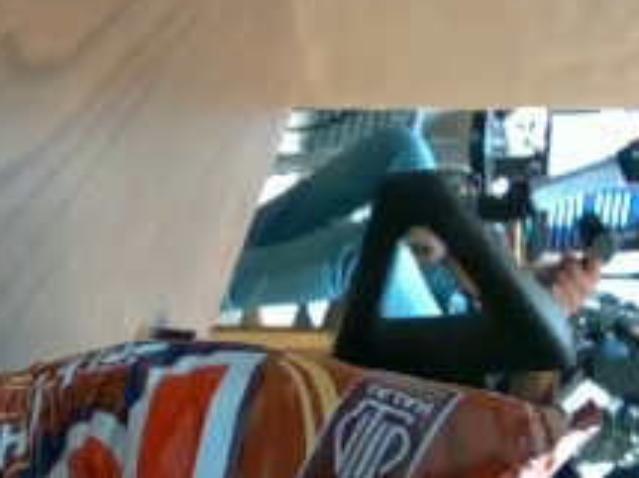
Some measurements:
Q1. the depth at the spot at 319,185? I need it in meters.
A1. Roughly 1.883 meters.

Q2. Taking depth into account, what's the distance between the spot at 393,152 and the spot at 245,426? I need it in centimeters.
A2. Straight line: 181.0 centimeters.

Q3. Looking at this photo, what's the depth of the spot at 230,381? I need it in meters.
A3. Estimated at 0.081 meters.

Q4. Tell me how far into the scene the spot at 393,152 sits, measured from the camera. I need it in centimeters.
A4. It's 187.3 centimeters away.

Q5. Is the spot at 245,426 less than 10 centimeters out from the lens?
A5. Yep

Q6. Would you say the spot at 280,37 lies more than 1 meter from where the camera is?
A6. Nope

